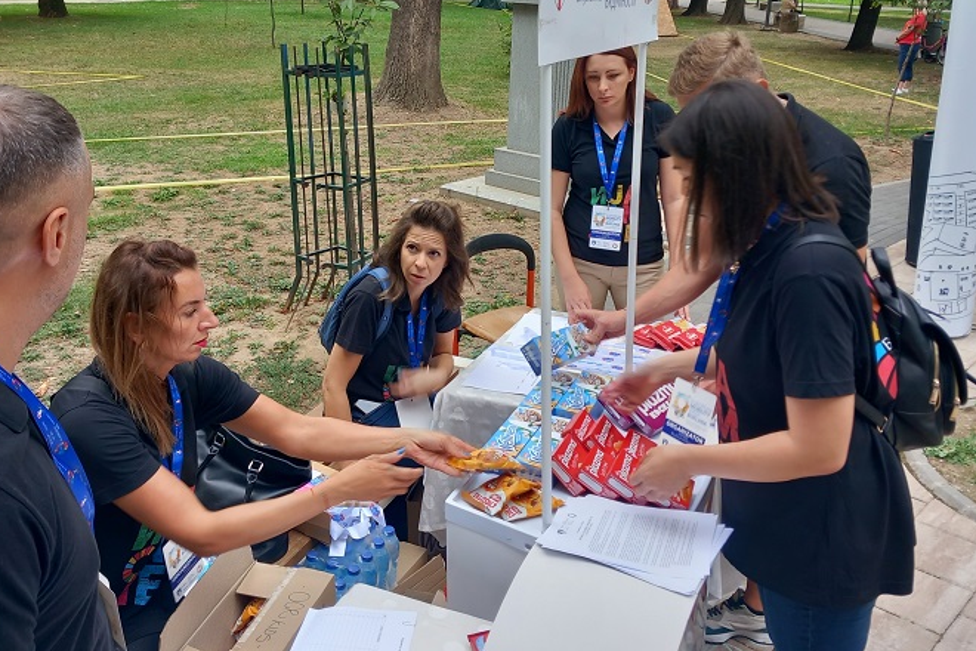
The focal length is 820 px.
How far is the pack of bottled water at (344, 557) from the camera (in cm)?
243.8
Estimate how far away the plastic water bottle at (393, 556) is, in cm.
253.9
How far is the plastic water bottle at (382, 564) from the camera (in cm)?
245.1
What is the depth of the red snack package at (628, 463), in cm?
201.8
